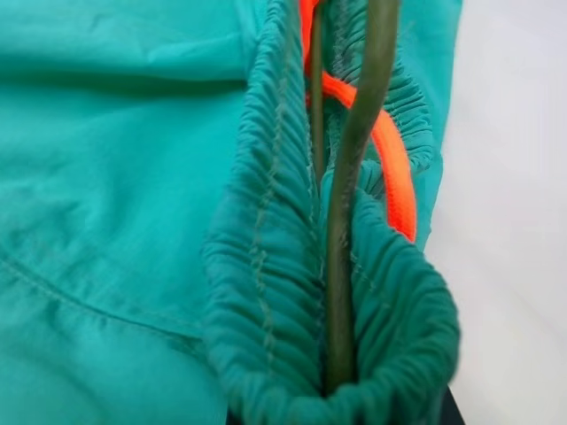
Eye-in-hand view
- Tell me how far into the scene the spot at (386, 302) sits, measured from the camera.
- ~71 mm
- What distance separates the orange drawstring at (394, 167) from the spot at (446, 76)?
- ~109 mm
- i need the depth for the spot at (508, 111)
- ~218 mm
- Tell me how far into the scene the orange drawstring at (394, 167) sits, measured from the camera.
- ~87 mm
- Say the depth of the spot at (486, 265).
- ~186 mm
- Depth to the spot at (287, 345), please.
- ~71 mm
